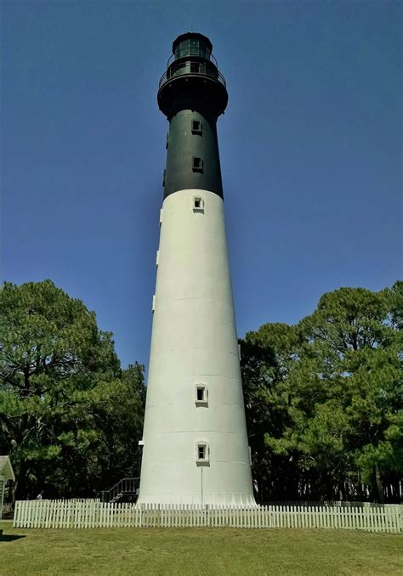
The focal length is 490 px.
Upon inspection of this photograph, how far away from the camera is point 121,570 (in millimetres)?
10984

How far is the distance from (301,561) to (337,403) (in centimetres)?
1443

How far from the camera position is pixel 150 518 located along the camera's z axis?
18.6 m

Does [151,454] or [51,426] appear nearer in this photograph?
[151,454]

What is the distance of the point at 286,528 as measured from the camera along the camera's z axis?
18.3 metres

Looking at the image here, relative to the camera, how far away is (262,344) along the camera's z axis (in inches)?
1377

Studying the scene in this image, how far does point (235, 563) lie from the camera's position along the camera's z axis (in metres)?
11.8

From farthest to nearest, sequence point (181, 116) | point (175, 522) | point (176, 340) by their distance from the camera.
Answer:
point (181, 116), point (176, 340), point (175, 522)

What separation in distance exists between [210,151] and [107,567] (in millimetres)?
20427

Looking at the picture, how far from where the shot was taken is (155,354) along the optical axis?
76.3 feet

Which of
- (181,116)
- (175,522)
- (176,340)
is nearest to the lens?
(175,522)

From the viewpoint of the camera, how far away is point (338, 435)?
2538 centimetres

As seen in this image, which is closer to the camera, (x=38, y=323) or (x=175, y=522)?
(x=175, y=522)

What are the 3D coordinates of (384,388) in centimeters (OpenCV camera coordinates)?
(897, 493, 2384)

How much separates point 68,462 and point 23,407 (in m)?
7.91

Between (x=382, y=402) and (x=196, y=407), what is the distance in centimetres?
940

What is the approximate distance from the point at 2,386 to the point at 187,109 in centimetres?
1830

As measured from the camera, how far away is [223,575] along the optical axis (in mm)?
10539

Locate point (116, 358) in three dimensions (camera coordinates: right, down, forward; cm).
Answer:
(-533, 443, 3039)

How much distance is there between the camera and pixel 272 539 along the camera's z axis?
1576cm

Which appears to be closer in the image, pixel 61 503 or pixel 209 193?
pixel 61 503

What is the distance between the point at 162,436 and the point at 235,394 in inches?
149

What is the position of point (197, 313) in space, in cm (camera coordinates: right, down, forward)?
(-18, 118, 2295)
